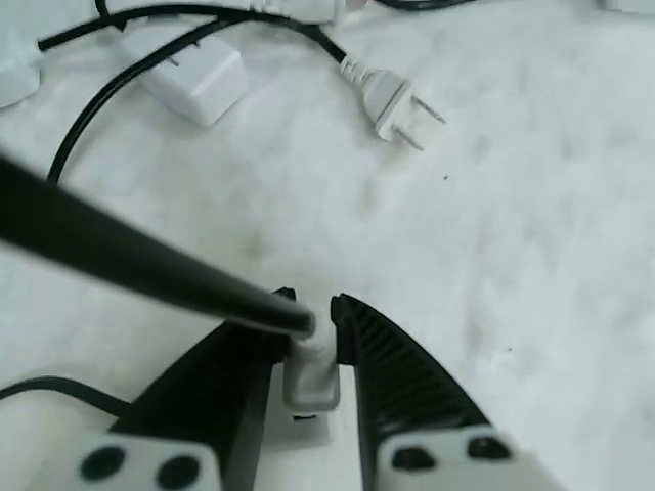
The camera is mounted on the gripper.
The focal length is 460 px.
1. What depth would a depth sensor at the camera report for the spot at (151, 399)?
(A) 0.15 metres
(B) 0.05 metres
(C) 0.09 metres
(C)
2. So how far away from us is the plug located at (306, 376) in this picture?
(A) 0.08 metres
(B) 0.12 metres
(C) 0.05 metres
(B)
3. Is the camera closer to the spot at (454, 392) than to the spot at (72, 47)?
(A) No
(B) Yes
(B)
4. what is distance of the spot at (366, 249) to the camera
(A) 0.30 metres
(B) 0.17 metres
(B)
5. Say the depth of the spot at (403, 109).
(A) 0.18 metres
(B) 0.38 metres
(A)
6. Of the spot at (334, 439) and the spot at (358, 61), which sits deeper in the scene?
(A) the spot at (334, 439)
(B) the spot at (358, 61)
(B)
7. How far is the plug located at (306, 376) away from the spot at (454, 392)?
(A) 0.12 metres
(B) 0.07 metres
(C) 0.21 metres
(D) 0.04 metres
(D)
